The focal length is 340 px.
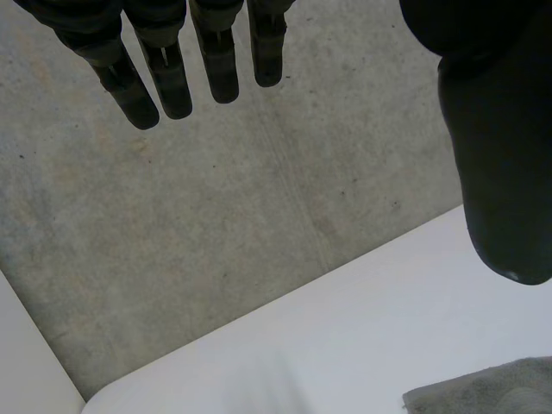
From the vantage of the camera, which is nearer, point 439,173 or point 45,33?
point 45,33

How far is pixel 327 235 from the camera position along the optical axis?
760 mm

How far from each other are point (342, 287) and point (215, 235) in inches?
10.99

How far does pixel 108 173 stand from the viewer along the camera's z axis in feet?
2.098

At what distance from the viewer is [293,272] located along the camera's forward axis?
0.752 meters

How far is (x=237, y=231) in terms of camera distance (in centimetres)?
71.1

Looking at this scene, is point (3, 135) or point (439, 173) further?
point (439, 173)

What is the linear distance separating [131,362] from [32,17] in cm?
67.1

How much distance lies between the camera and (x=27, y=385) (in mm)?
560

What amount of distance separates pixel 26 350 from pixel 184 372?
0.280m

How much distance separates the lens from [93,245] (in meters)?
0.650

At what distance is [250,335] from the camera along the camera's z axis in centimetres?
64.6

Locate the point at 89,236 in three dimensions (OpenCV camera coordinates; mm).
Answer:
(-360, 52, 646)

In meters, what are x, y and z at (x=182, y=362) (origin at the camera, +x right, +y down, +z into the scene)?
(-0.182, 0.295, 0.650)

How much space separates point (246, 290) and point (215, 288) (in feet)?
0.219

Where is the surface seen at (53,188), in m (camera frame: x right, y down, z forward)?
(-0.413, -0.040, 0.622)

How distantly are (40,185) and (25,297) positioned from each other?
21.7 centimetres

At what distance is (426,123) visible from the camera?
780 mm

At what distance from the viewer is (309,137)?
0.720 meters

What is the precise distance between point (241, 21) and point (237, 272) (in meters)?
0.506
